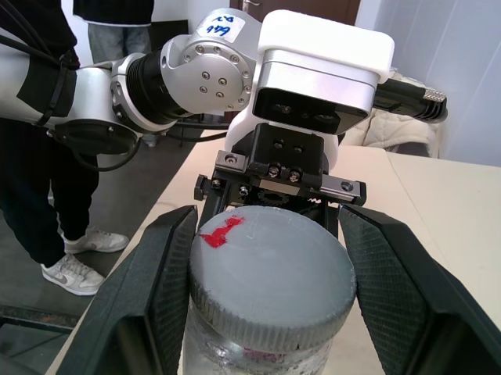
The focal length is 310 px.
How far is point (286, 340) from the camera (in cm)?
7.0
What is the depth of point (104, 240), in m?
1.115
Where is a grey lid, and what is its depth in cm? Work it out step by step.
Pixel: (266, 273)
Edges: (192, 279), (354, 279)
Apparent size = 354 − 192 = 162 px
True size ≈ 4.4 cm
Distance from the camera = focal length × true size / apparent size = 310 × 4.4 / 162 = 8.4 cm
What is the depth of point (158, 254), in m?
0.068
